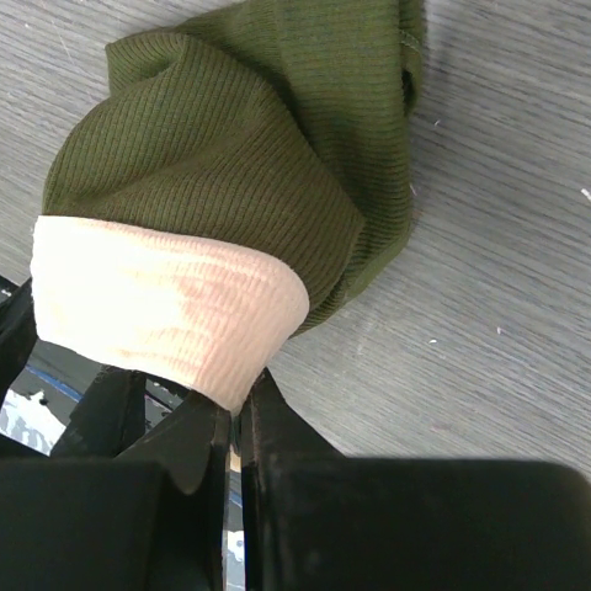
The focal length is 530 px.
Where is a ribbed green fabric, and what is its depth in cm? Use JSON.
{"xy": [239, 148], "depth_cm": 14.1}
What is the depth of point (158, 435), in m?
0.090
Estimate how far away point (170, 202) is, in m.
0.131
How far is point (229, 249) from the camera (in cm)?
12.3
